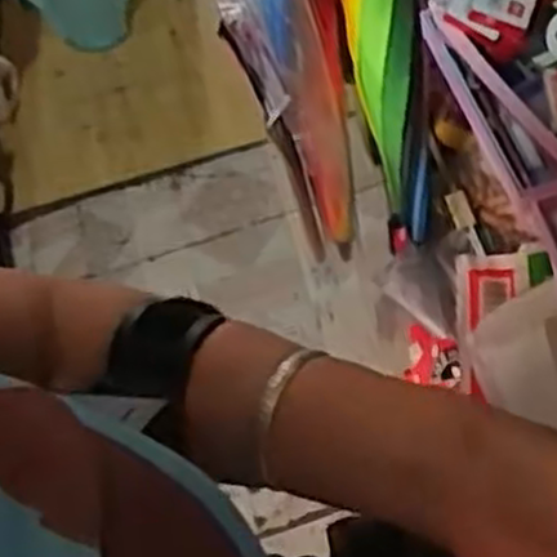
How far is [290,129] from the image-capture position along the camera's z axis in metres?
0.797

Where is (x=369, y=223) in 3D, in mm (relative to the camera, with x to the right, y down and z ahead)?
(154, -92, 1613)

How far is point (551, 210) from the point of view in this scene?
615 mm

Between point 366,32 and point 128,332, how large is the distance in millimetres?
429

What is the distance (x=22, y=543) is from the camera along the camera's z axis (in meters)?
0.204

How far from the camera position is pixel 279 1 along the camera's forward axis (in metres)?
0.714

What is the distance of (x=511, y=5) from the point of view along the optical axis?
586mm

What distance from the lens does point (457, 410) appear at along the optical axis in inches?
13.75

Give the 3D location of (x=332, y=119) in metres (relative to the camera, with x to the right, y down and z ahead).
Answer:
(0.046, -0.134, 0.810)

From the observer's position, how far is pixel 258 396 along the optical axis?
1.267ft

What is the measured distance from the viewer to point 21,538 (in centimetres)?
20.5

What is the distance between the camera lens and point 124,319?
41.1 cm

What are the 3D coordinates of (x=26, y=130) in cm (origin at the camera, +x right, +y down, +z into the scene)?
(-45.5, -27.4, 186.5)
